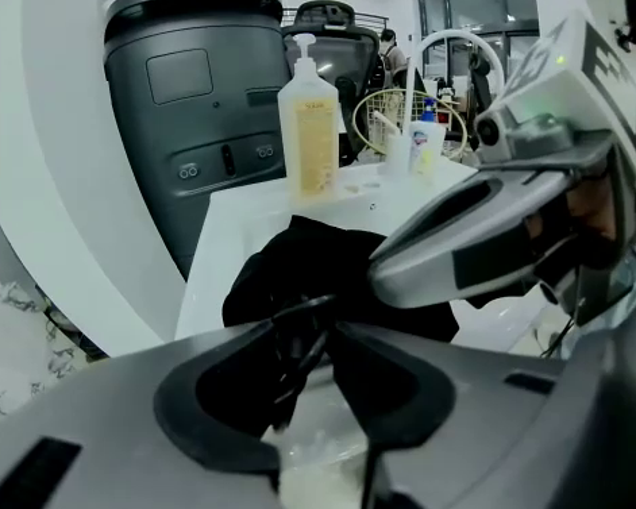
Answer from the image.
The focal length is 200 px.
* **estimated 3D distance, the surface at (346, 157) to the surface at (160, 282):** 101.0 centimeters
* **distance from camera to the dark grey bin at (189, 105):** 36.9 centimeters
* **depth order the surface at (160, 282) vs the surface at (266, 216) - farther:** The surface at (160, 282)
